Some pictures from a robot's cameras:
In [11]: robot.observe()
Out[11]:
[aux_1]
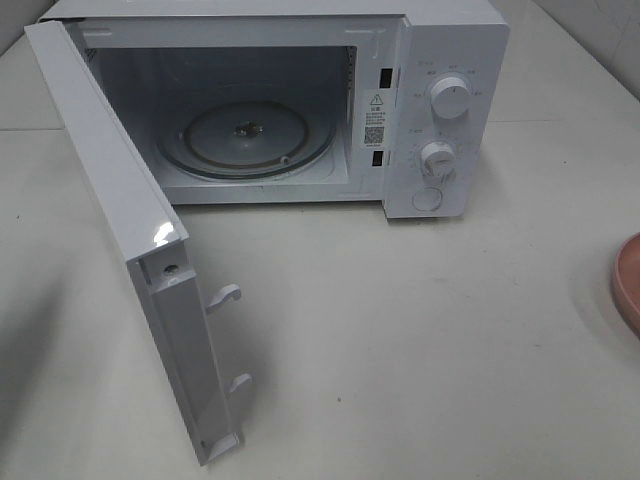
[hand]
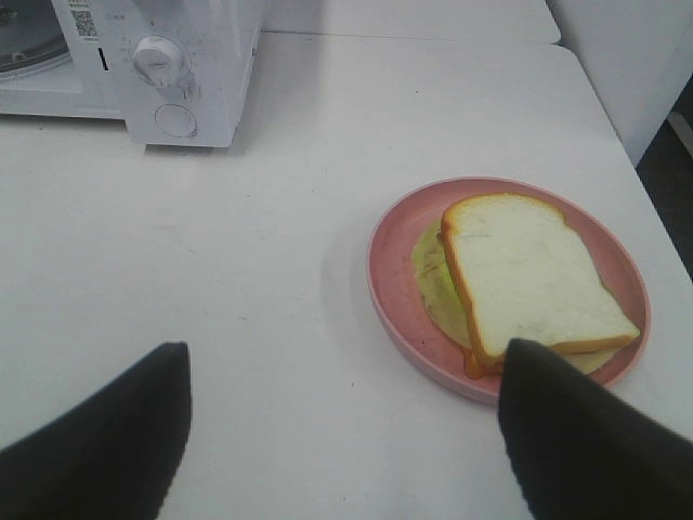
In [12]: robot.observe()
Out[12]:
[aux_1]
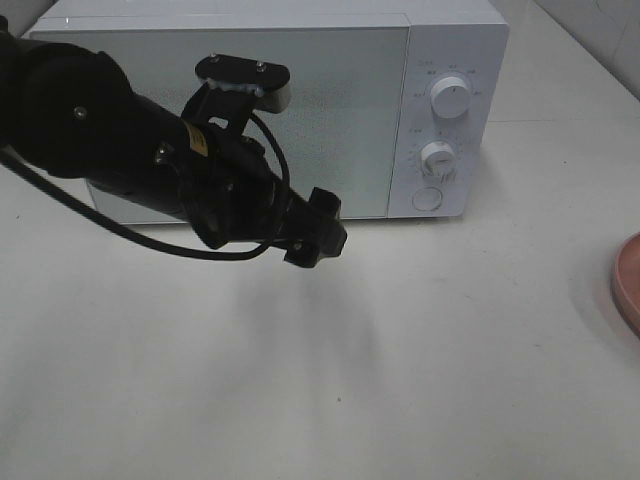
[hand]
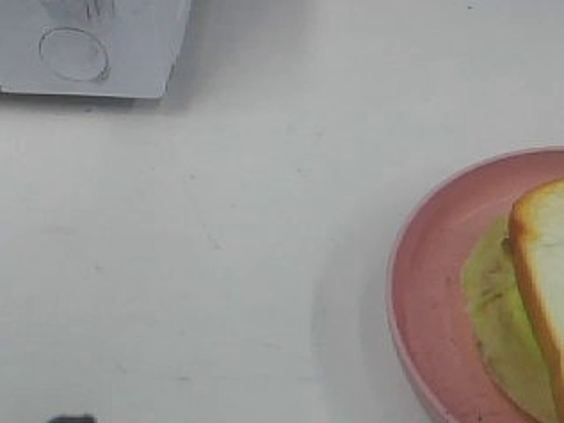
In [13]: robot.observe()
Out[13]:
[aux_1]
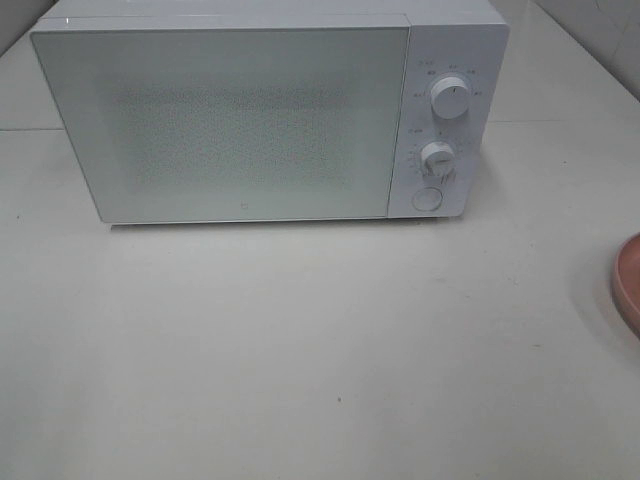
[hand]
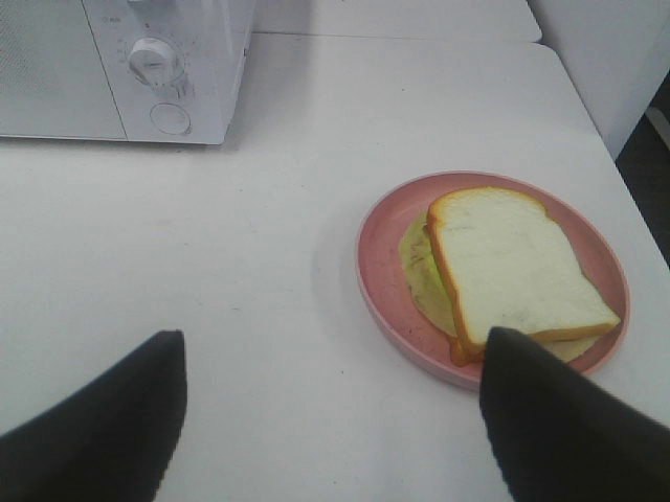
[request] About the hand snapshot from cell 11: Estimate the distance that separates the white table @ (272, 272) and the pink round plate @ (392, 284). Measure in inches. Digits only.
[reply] 3.8
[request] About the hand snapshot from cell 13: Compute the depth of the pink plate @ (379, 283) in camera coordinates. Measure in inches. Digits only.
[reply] 16.5
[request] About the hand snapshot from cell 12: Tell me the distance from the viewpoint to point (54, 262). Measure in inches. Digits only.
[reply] 18.2
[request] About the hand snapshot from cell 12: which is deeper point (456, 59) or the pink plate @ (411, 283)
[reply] point (456, 59)
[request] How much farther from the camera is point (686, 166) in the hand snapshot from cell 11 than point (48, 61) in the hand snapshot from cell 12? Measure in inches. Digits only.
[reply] 49.2
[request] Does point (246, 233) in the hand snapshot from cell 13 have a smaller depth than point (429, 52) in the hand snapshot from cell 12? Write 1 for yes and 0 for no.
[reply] 1
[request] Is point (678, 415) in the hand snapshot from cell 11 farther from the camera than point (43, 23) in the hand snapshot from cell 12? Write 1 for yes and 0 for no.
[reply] 0
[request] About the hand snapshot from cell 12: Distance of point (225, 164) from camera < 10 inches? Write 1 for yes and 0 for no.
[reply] 0
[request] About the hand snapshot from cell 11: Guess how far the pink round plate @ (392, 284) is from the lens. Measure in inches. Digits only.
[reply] 16.7
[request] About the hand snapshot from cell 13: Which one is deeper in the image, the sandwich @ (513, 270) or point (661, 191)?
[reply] point (661, 191)
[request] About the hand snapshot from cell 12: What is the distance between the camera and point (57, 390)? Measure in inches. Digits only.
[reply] 16.1
